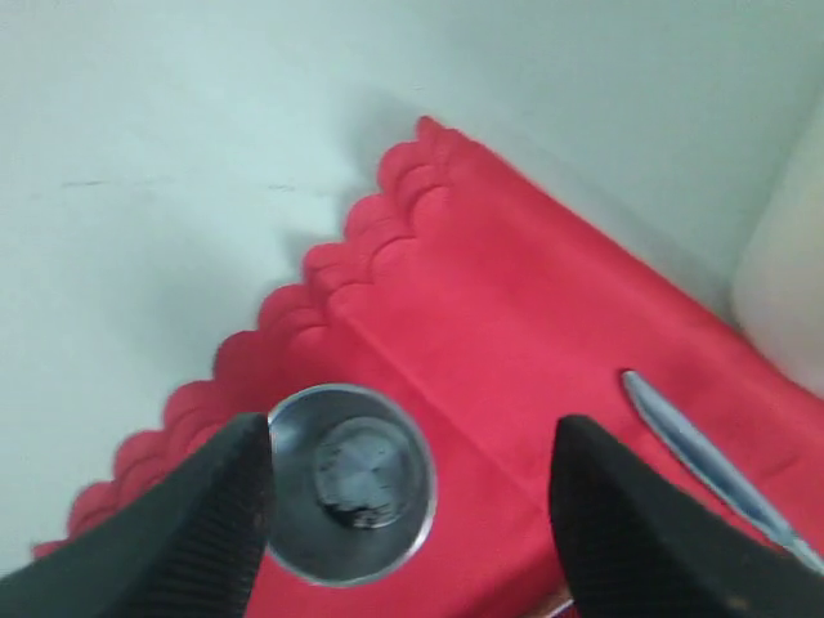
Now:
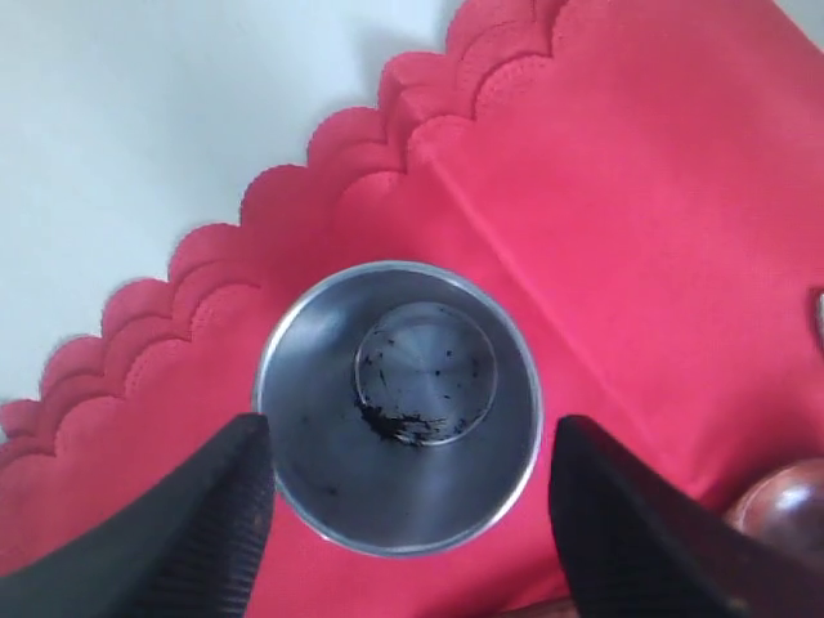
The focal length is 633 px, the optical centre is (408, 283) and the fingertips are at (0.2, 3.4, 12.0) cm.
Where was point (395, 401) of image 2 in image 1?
[348, 496]
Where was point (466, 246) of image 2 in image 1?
[380, 373]
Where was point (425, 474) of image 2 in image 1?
[375, 541]
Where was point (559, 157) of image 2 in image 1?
[433, 303]
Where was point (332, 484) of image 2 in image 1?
[307, 551]
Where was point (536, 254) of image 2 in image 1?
[429, 371]
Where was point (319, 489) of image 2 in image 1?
[298, 554]
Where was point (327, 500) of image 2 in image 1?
[304, 560]
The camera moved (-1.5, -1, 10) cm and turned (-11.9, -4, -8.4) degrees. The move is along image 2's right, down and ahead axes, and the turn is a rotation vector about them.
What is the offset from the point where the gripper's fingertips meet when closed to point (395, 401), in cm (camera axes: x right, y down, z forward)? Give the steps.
In image 1: (348, 496)
Lens distortion: small
Corrected for the turn = (348, 496) rotated by (11.9, 4, 8.4) degrees = (374, 350)
Shift in y = 350 - 401 = -51 px
Pixels from centre = 350 - 283 = 67 px
Depth = (focal length · move down - pixels from centre · move ahead) / shift = (633 · (-1) - 67 · 10) / (-51) = (-633 - 670) / (-51) = -1303 / (-51) = 25.5 cm
Right of the camera = (x - centre x) · depth / focal length = (395 - 408) · 25.5 / 633 = -0.5 cm
Down from the camera = (y - centre y) · depth / focal length = (401 - 283) · 25.5 / 633 = 4.8 cm
From the fingertips = (right, down, depth) - fingertips = (-0.5, 4.8, 25.5) - (0.2, 3.4, 12.0) = (-0.7, 1.4, 13.5) cm
Is that point where the fingertips would close? no
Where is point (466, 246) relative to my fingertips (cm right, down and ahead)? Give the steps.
In image 1: (380, 373)
Lens distortion: small
Corrected for the turn = (380, 373) rotated by (11.9, 4, 8.4) degrees = (421, 239)
Shift in x = 421 - 466 = -45 px
Pixels from centre = 421 - 408 = 13 px
Depth = (focal length · move right - pixels from centre · move ahead) / shift = (633 · (-1.5) - 13 · 10) / (-45) = (-949.5 - 130) / (-45) = -1079.5 / (-45) = 24.0 cm
Right of the camera = (x - centre x) · depth / focal length = (466 - 408) · 24.0 / 633 = 2.2 cm
Down from the camera = (y - centre y) · depth / focal length = (246 - 283) · 24.0 / 633 = -1.4 cm
From the fingertips = (right, down, depth) - fingertips = (2.2, -1.4, 24.0) - (0.2, 3.4, 12.0) = (2.0, -4.8, 12.0) cm
Is that point where the fingertips would close? no
